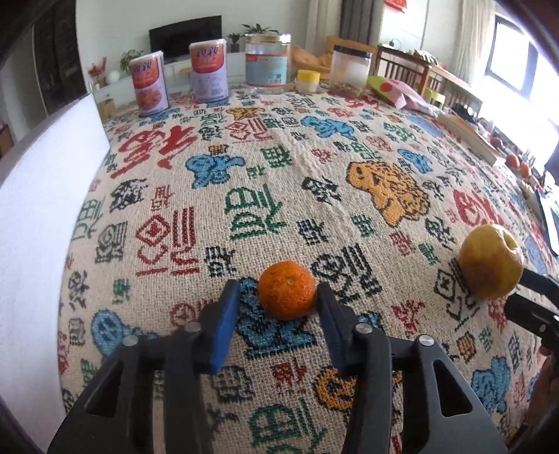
Which one's further back, the small orange tangerine seen at [287, 290] or the black-lidded jar seen at [349, 68]?
=> the black-lidded jar
Estimate how far from the lens point [333, 137] is. Report lengths in mm.
=> ~246 millimeters
Let me know the depth of the patterned tablecloth seen at [266, 182]. Report lengths in mm.
=> ~188 millimeters
Depth to point [321, 374], please. Report lengths in mm.
=> ~97 millimeters
What's the depth of the small yellow-lidded jar seen at [307, 80] in this frame, in mm?
=> ~350 millimeters
quick q: point [380, 138] under 110 millimeters from the cam?
=> no
Who's closer to the camera, point [362, 132] or point [139, 265]?
=> point [139, 265]
Estimate how far from the lens the blue label seen at [267, 59] is. Report lengths in mm.
=> ~295 millimeters
